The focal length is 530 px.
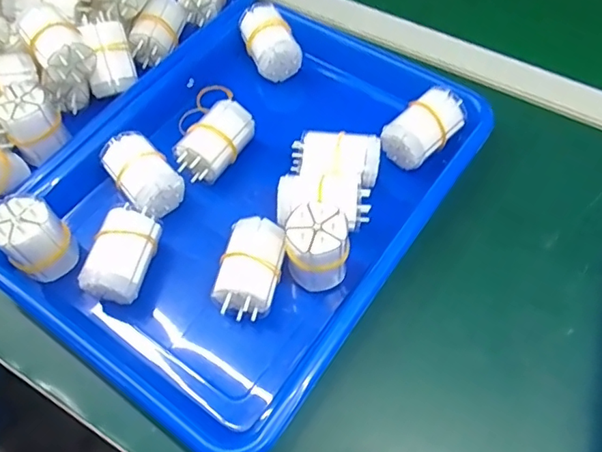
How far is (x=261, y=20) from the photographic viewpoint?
46.1cm

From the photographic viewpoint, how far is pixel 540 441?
32.3 centimetres

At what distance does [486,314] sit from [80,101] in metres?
0.365

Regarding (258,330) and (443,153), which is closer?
(258,330)

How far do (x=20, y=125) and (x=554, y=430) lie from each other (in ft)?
1.359

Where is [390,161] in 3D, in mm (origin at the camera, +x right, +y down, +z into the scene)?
(70, -51, 422)

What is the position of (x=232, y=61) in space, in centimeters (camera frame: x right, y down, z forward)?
(-6.1, -14.8, 47.9)

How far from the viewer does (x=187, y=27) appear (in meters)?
0.493

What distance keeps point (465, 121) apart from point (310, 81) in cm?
15.7

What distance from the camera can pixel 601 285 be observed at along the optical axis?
0.372 meters

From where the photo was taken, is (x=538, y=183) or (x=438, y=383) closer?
(x=438, y=383)

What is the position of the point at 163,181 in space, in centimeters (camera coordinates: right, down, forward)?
(-9.8, -3.1, 38.1)

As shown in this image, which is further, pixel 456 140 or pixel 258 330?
pixel 456 140

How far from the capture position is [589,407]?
33.1 cm

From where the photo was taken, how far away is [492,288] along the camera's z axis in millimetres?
373

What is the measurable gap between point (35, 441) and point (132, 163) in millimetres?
915

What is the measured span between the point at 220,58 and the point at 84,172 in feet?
0.510

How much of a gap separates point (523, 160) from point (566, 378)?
174 millimetres

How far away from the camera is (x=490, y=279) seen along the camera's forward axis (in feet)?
1.233

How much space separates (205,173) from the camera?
0.404 metres

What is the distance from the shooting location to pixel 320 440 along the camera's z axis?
1.076ft
